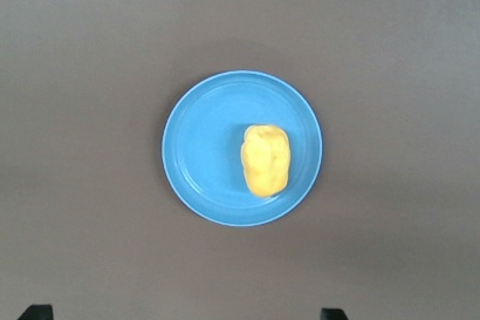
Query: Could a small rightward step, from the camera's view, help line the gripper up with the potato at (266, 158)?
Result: Yes.
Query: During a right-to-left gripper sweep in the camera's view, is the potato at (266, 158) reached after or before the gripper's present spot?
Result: Before.
